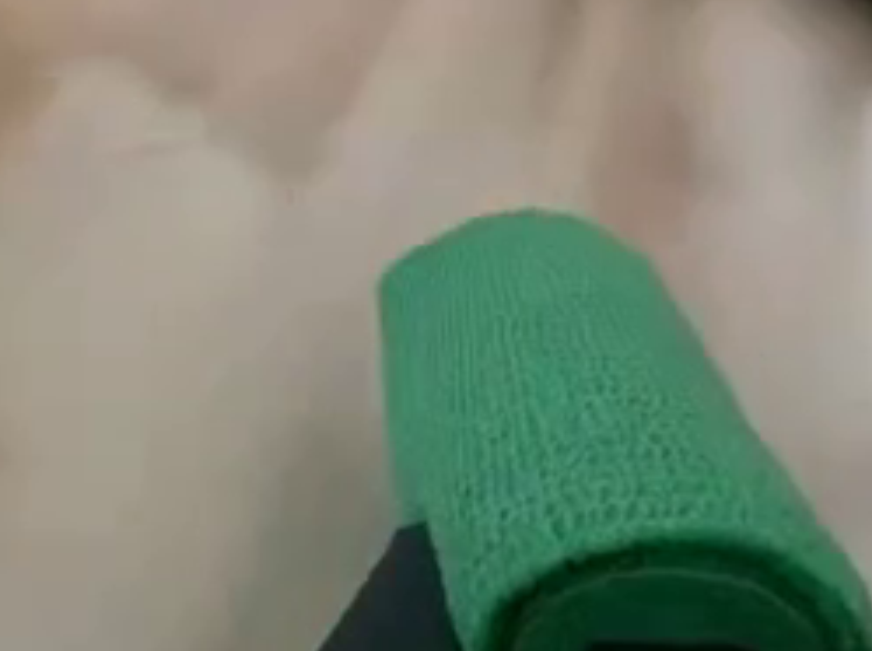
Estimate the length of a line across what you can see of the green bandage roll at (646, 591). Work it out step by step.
Real size ≈ 3.0 cm
Edge pixels: (449, 618), (851, 565)
Size in the image = √((851 - 449)² + (618 - 565)²) = 405 px
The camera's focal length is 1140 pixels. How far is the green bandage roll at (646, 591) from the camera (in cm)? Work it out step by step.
Depth = focal length · real size / size in the image = 1140 · 3.0 / 405 = 8.4 cm
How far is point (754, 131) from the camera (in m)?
0.329
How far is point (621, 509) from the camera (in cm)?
8.1
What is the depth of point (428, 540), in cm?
10.0
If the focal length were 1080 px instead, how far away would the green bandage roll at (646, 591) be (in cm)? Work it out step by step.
Depth = focal length · real size / size in the image = 1080 · 3.0 / 405 = 8.0 cm
